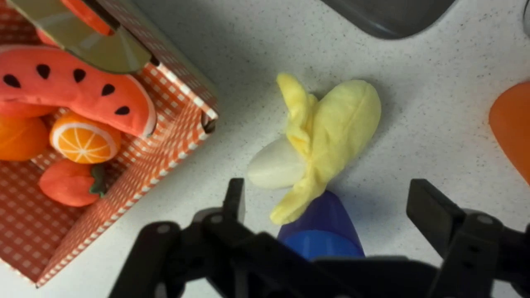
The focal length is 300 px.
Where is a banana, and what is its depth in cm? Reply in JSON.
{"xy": [329, 140], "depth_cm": 21.7}
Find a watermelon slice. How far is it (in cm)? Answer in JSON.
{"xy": [74, 89], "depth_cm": 23.3}
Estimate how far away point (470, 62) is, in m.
0.232
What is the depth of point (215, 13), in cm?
25.0
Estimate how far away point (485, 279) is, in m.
0.079
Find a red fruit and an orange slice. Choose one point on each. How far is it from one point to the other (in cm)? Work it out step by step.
Red fruit: pixel (66, 182), depth ≈ 28.5 cm
Orange slice: pixel (85, 140), depth ≈ 26.7 cm
Gap in the image plane ≈ 4.8 cm
Depth gap = 28.5 − 26.7 = 1.8 cm
Straight-line distance = √(gap in the image plane² + depth gap²) = √(4.8² + 1.8²) = 5.1 cm
